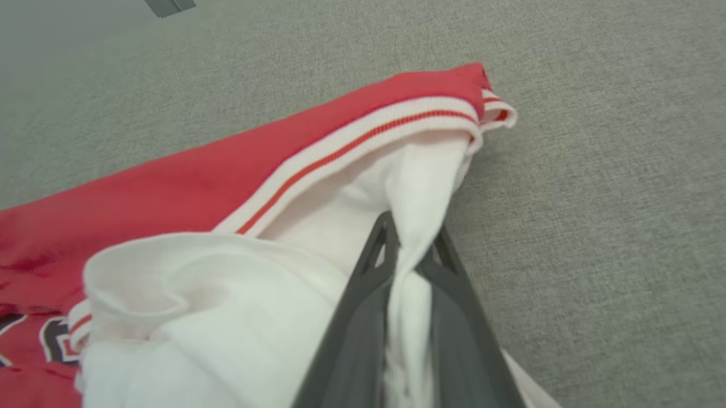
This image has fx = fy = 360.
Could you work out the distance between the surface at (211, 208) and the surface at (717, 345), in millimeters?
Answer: That's roughly 180 mm.
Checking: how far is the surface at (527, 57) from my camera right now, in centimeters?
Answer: About 17.4 cm from the camera.
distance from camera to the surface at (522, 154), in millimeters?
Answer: Depth: 145 mm.
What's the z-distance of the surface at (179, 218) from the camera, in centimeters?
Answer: Close to 15.5 cm.
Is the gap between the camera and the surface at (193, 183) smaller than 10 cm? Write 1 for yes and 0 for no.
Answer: 0
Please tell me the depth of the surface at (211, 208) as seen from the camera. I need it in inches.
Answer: That's 6.0 in.
